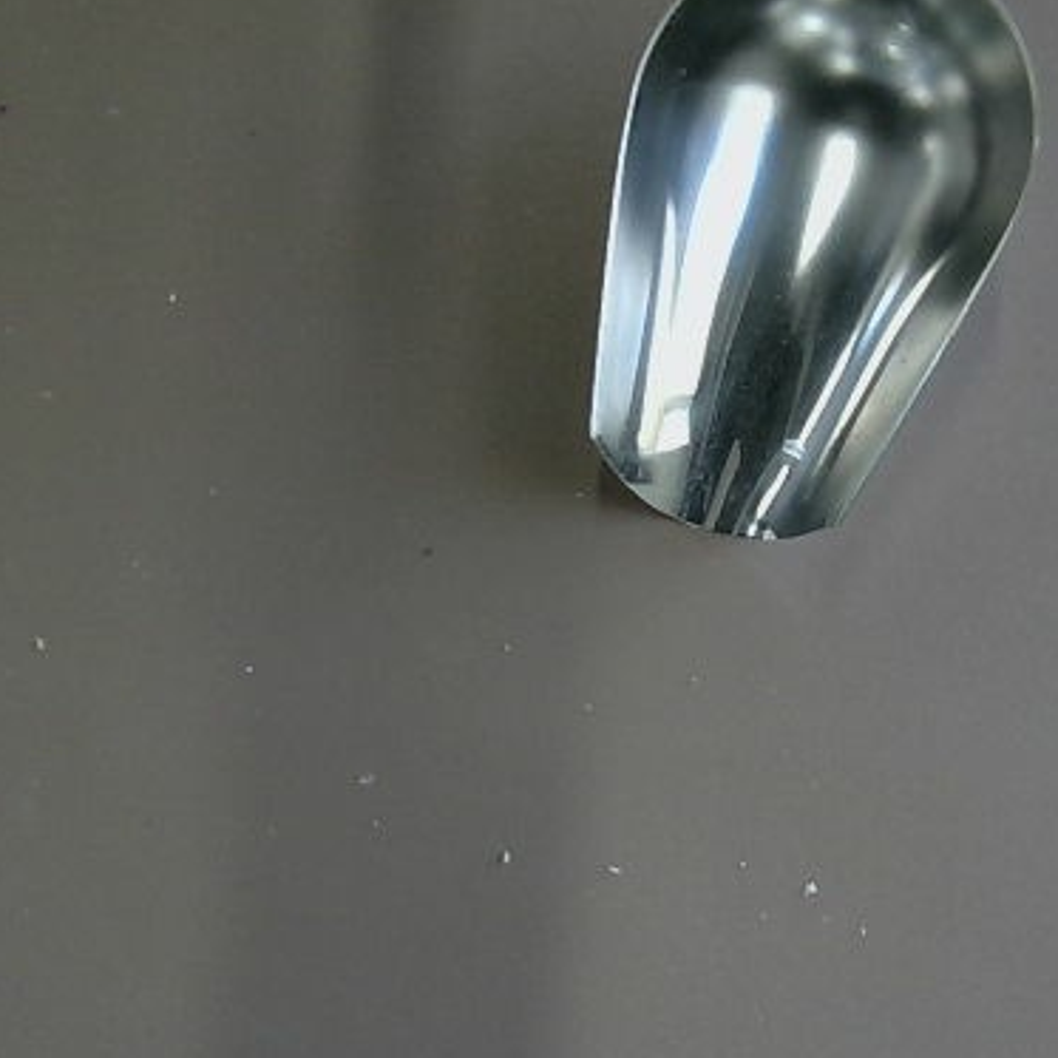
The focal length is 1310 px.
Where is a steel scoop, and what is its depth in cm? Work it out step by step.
Position in the image: (832, 120)
Opposite edges: (620, 167), (998, 242)
Size in the image = √((998 - 620)² + (242 - 167)²) = 385 px
Real size ≈ 9.2 cm
Distance = focal length × real size / size in the image = 1310 × 9.2 / 385 = 31.3 cm
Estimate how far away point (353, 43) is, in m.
0.353
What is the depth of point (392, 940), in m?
0.347
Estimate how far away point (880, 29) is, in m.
0.313
